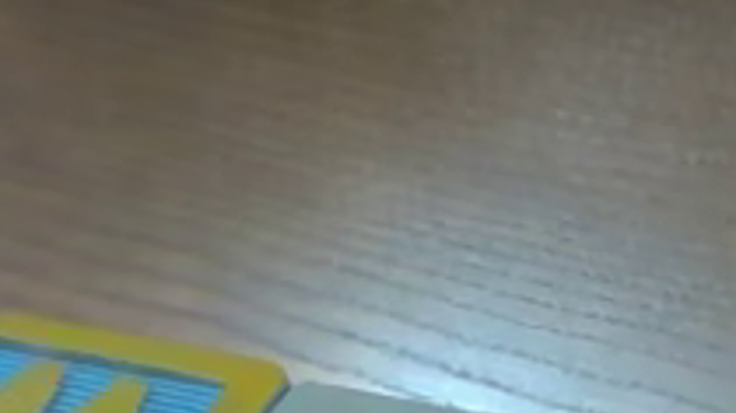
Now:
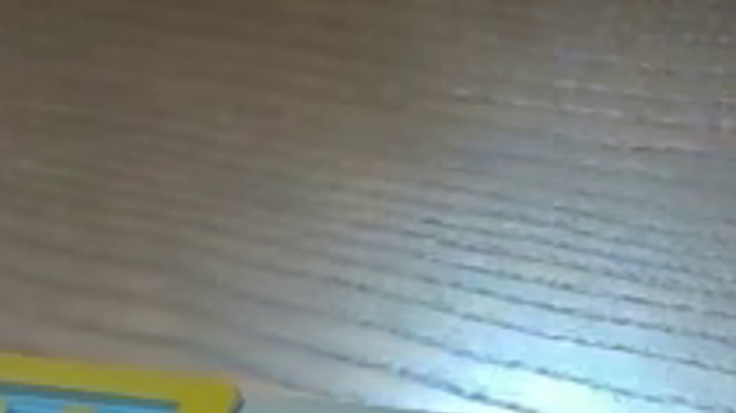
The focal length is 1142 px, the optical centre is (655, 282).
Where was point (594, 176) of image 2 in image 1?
[578, 193]
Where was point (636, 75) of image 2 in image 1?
[619, 111]
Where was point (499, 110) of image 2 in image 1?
[502, 132]
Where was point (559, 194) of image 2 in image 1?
[548, 206]
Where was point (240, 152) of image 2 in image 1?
[274, 154]
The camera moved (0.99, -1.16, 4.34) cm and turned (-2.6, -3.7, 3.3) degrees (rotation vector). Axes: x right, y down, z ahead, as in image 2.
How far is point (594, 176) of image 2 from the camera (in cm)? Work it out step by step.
In image 1: (578, 193)
Lens distortion: small
Without the rotation = (578, 193) rotated by (2.6, 3.7, -3.3) degrees = (645, 143)
Parallax in x = 645 - 594 = 51 px
Pixels from centre = 645 - 655 = -10 px
Depth = (focal length * move right - pixels from centre * move ahead) / parallax = (1142 * 0.99 - (-10) * 4.34) / 51 = (1130.58 - (-43.4)) / 51 = 1173.98 / 51 = 23.0 cm
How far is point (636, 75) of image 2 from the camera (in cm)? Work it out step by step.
In image 1: (619, 111)
Lens distortion: small
Without the rotation = (619, 111) rotated by (2.6, 3.7, -3.3) degrees = (681, 58)
Parallax in x = 681 - 636 = 45 px
Pixels from centre = 681 - 655 = 26 px
Depth = (focal length * move right - pixels from centre * move ahead) / parallax = (1142 * 0.99 - 26 * 4.34) / 45 = (1130.58 - 112.84) / 45 = 1017.74 / 45 = 22.6 cm
